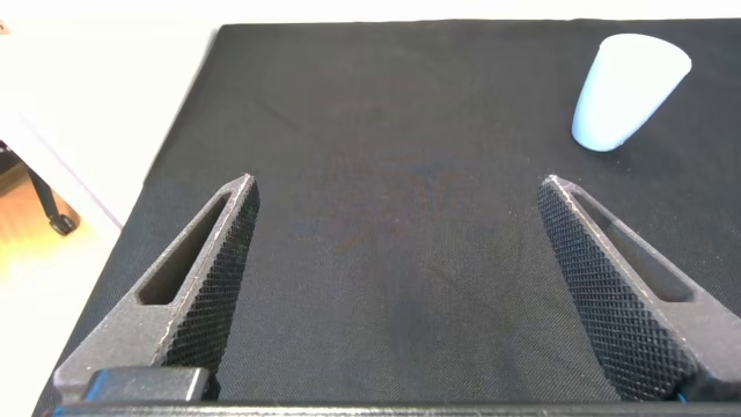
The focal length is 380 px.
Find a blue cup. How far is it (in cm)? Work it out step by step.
Position in the image: (626, 86)
Opposite edges: (592, 64), (651, 114)
Span in pixels = √((651 − 592)² + (114 − 64)²) = 77 px
Physical span ≈ 7.5 cm
Distance = focal length × physical span ÷ span in pixels = 380 × 7.5 ÷ 77 = 37.0 cm
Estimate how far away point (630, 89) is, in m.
0.342
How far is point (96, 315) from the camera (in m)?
0.300
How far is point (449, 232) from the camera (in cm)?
35.1
